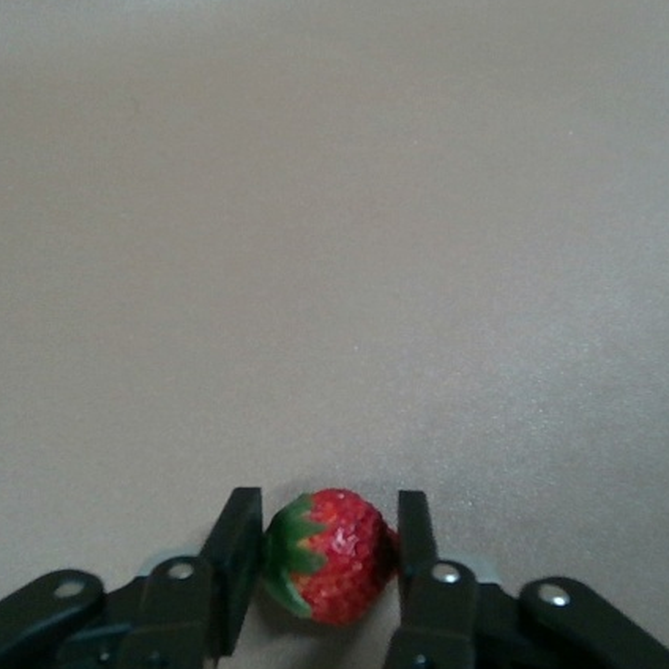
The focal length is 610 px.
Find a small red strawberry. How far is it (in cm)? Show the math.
Location: (332, 546)
Edges: (287, 606), (368, 502)
Size in pixels = √((368 - 287)² + (606 - 502)²) = 132 px
Physical size ≈ 3.1 cm
Depth = focal length · physical size / size in pixels = 610 · 3.1 / 132 = 14.3 cm
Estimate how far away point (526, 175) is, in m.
0.238
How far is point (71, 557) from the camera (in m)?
0.159
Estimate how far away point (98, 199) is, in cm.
20.8
